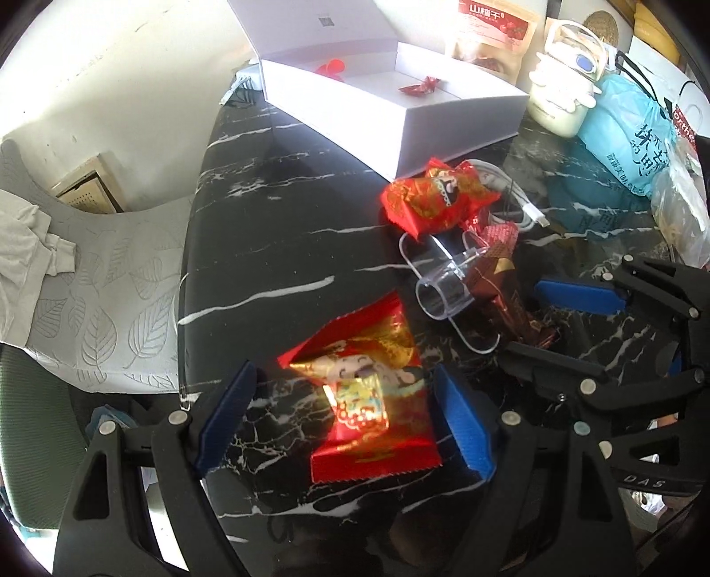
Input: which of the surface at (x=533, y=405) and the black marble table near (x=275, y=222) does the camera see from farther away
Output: Between the surface at (x=533, y=405) and the black marble table near (x=275, y=222), the greater distance from the camera belongs to the black marble table near (x=275, y=222).
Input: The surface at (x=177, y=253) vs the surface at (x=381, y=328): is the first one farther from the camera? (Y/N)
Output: Y
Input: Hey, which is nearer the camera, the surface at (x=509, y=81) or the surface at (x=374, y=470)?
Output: From the camera's viewpoint, the closer of the surface at (x=509, y=81) and the surface at (x=374, y=470) is the surface at (x=374, y=470).
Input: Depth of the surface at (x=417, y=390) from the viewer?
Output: The surface at (x=417, y=390) appears at a camera distance of 3.7 inches.
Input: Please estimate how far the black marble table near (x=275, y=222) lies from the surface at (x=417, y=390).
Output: Straight-line distance, the black marble table near (x=275, y=222) to the surface at (x=417, y=390): 5.1 inches.
